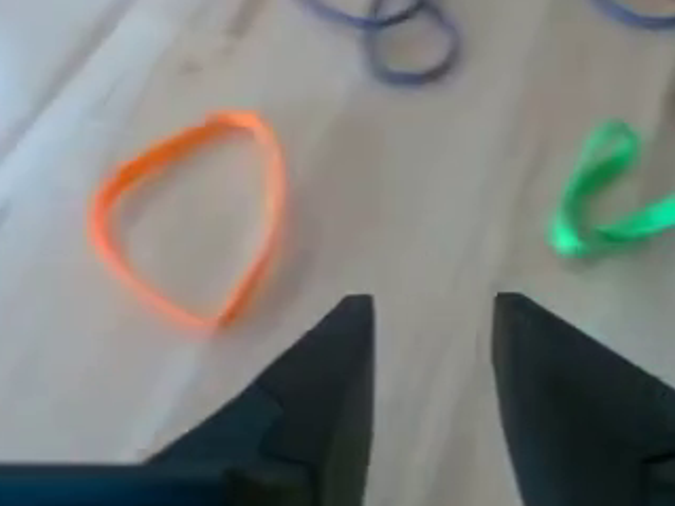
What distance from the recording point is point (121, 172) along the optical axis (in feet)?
0.655

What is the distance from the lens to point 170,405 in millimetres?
169

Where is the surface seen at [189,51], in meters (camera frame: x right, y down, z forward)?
(-0.048, -0.066, 0.224)

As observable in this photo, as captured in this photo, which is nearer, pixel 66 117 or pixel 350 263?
pixel 350 263

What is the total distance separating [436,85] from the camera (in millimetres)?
208

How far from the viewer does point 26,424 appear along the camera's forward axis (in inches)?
6.72

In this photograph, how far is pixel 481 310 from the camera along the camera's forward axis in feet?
0.566

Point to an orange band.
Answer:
(189, 219)

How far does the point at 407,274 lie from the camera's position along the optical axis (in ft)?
0.588

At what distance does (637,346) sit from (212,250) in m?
0.112

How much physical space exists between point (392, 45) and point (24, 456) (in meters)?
0.154

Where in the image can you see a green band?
(659, 217)

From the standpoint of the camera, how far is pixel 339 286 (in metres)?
0.180

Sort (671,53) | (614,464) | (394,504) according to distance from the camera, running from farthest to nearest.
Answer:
(671,53), (394,504), (614,464)

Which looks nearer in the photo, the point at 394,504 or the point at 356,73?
the point at 394,504

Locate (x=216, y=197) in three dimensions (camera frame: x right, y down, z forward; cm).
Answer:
(-3.4, -1.6, 19.6)

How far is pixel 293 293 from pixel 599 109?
106 millimetres

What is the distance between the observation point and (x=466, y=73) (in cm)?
20.9

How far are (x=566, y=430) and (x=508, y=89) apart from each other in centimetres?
14.9
